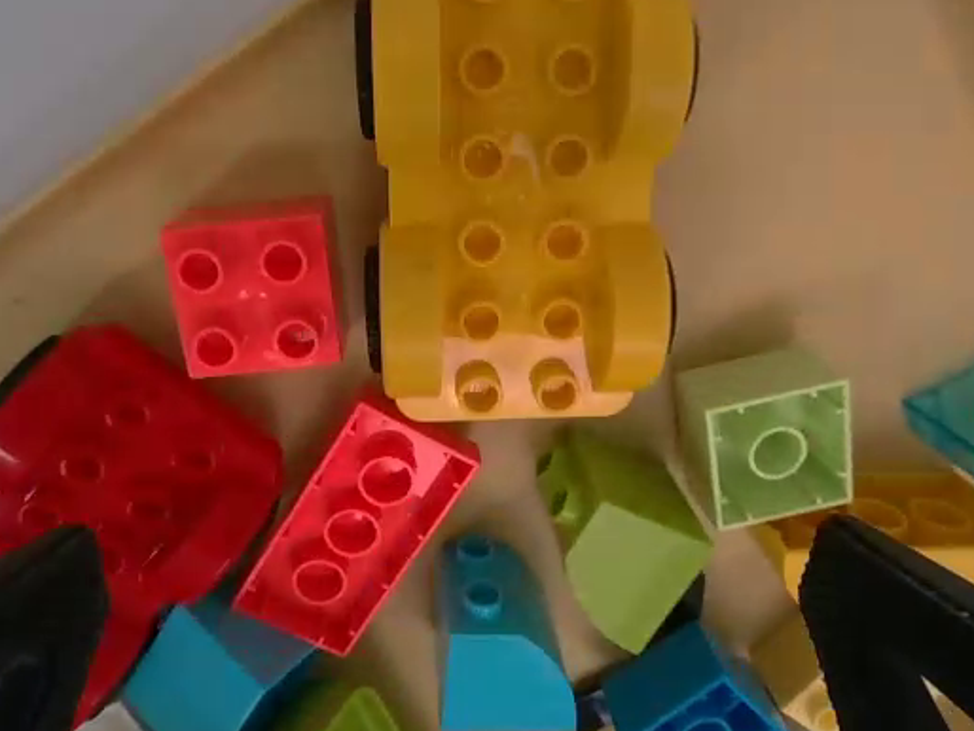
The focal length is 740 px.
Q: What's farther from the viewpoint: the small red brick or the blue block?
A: blue block
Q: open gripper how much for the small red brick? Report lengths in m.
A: 0.034
